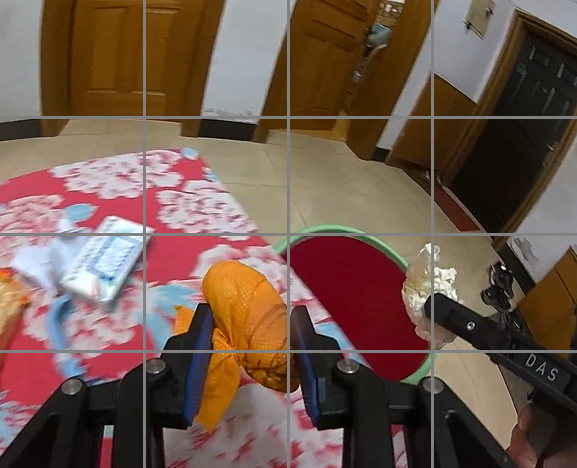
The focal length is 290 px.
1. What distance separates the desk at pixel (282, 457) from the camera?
The desk at pixel (282, 457) has a depth from the camera of 15.6 centimetres.
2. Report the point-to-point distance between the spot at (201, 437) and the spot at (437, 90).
distance from the spot at (201, 437) to the spot at (437, 90) is roughly 245.8 centimetres
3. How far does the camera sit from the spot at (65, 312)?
From the viewpoint of this photo, the spot at (65, 312) is 17.1 centimetres away.
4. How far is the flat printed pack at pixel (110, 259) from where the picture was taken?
From the viewpoint of this photo, the flat printed pack at pixel (110, 259) is 20.5 centimetres away.
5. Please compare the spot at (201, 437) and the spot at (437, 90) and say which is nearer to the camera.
Out of the spot at (201, 437) and the spot at (437, 90), closest to the camera is the spot at (201, 437).
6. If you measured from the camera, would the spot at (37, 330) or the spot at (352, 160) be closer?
Of the spot at (37, 330) and the spot at (352, 160), the lower depth value goes to the spot at (37, 330).
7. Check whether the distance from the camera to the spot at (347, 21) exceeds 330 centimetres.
No.
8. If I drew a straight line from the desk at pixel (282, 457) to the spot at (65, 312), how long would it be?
Between the desk at pixel (282, 457) and the spot at (65, 312), the distance is 20.2 centimetres.
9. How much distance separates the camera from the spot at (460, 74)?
The spot at (460, 74) is at a depth of 177.2 centimetres.
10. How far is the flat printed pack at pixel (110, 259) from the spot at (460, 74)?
The actual distance between the flat printed pack at pixel (110, 259) and the spot at (460, 74) is close to 260.9 centimetres.
